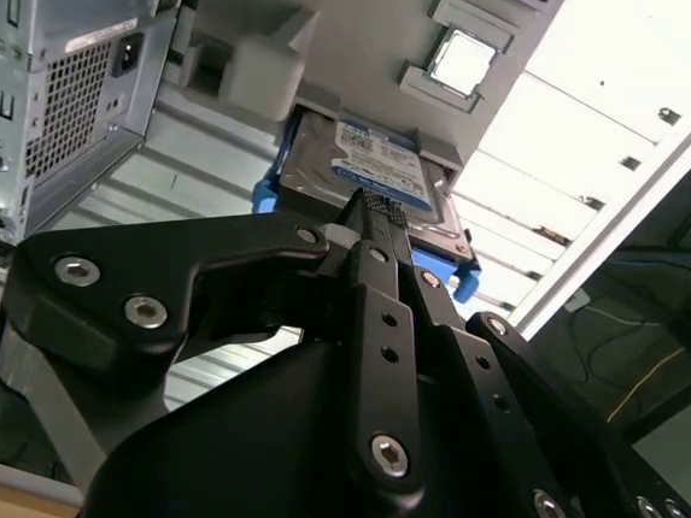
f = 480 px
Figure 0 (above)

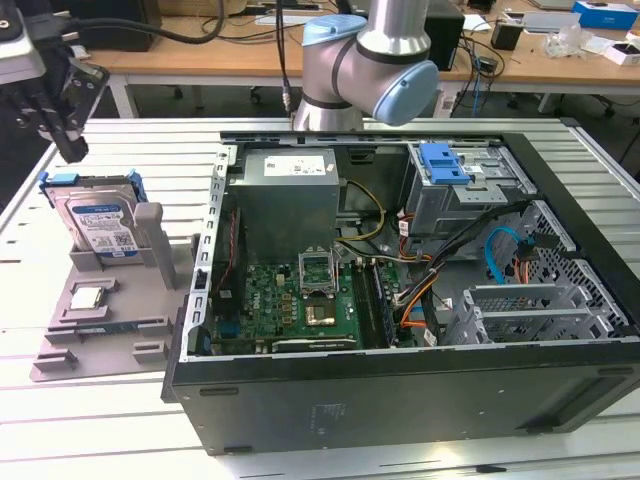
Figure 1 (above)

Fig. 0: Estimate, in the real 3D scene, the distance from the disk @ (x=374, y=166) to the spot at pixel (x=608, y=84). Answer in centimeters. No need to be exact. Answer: 19
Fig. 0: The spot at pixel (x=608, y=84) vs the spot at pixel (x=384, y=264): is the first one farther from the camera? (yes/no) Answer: yes
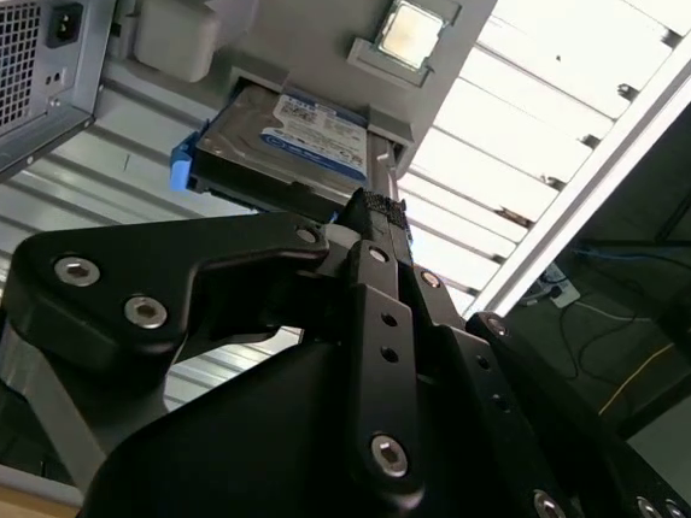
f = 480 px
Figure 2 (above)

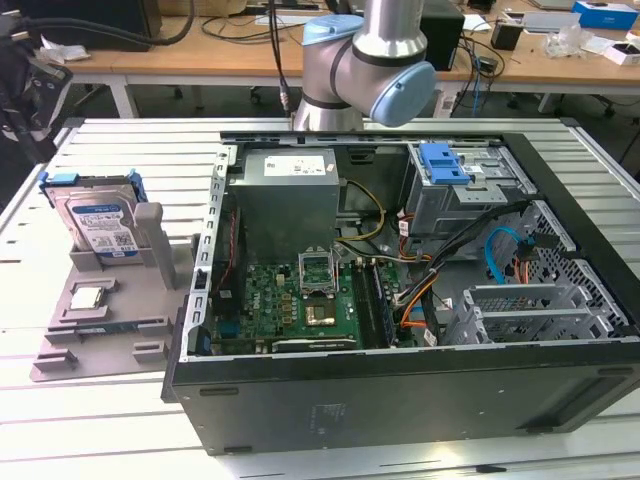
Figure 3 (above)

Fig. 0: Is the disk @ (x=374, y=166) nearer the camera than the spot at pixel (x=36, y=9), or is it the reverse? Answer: spot at pixel (x=36, y=9)
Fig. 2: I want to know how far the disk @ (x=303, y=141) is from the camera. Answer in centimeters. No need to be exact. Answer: 26
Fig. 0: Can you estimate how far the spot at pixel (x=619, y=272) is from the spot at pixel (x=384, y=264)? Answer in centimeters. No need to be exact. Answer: 149
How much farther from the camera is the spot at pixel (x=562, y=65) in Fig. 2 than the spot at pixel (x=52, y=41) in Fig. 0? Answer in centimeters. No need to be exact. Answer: 15
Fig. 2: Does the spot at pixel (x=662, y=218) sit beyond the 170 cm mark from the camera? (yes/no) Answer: no
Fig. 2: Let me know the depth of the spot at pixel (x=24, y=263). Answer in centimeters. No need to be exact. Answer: 7
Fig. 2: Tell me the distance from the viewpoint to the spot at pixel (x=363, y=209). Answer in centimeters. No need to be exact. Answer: 15
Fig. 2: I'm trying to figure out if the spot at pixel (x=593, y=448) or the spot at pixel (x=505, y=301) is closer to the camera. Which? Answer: spot at pixel (x=593, y=448)
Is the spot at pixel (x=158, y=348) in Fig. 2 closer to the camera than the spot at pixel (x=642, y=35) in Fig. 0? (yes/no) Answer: yes
